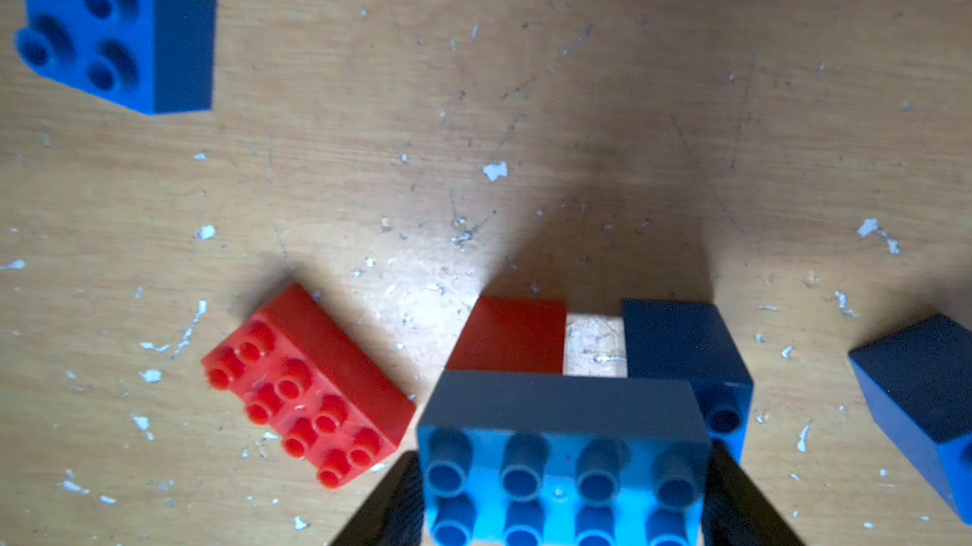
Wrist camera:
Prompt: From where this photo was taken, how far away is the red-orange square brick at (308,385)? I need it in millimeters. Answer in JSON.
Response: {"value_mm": 132}

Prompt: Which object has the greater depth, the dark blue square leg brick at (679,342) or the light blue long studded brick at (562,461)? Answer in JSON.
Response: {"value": "dark blue square leg brick"}

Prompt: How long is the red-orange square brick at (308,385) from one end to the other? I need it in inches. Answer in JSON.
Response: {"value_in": 2.3}

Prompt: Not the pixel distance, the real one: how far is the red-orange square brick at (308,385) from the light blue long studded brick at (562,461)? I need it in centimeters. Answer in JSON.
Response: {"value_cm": 9.7}

